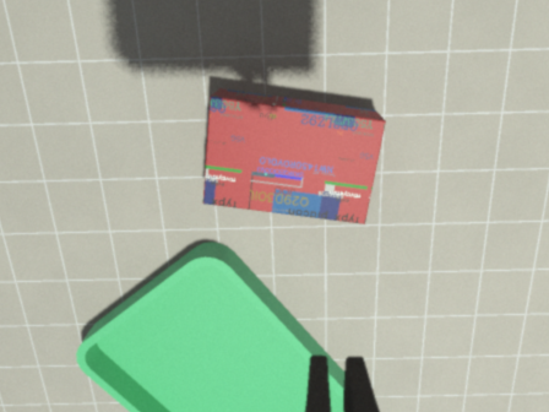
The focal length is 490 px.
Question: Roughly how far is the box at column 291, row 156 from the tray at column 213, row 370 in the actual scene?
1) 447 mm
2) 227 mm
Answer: 2

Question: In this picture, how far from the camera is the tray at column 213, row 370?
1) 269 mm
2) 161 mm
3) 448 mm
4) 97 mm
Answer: 3

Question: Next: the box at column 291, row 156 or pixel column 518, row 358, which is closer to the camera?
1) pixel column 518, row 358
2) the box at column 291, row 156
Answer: 2

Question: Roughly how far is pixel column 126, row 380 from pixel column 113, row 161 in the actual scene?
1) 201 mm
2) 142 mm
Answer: 1

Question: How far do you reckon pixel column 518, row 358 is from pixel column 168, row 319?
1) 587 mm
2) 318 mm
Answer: 2

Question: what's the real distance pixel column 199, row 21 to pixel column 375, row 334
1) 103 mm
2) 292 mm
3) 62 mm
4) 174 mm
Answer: 2

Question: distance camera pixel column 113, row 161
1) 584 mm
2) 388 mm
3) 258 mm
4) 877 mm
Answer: 2

